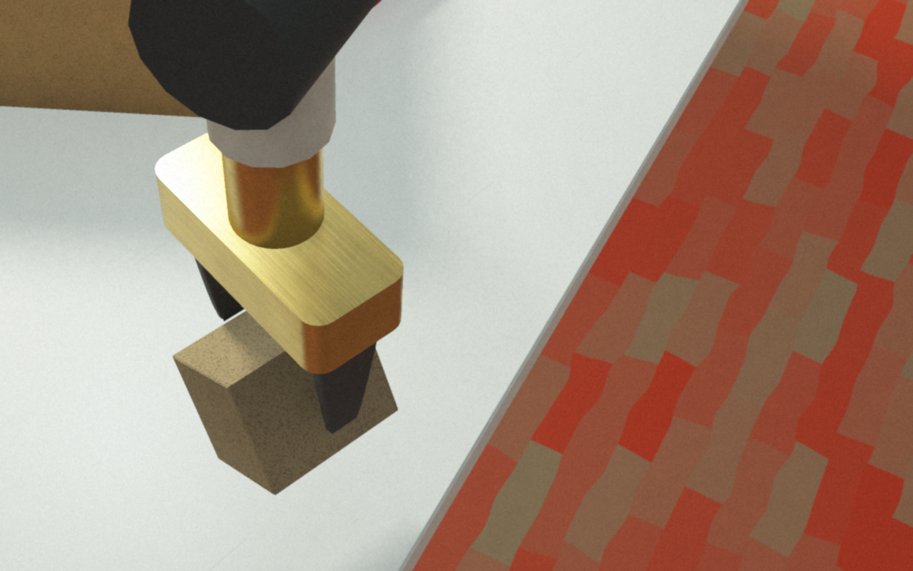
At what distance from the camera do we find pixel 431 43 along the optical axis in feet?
3.678

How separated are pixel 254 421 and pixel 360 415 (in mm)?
67

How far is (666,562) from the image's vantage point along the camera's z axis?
1.827 m

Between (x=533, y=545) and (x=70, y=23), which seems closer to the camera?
(x=70, y=23)

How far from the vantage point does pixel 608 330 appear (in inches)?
81.21

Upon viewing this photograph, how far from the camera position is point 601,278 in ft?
6.973

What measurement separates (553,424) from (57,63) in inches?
43.09

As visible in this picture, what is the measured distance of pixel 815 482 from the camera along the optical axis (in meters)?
1.926

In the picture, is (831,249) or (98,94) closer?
(98,94)

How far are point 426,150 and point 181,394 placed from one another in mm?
278

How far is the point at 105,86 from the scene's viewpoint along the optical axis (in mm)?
1022

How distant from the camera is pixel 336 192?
1011mm

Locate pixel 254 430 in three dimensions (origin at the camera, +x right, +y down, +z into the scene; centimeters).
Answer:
(-10.6, 7.5, 72.6)

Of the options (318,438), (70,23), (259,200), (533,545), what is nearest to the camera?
(259,200)

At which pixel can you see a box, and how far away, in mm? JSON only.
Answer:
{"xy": [269, 404], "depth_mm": 728}

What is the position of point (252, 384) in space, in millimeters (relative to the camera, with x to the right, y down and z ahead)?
(-105, 51, 720)

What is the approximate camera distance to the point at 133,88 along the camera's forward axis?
1.024 m

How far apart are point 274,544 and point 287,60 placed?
39.2 cm
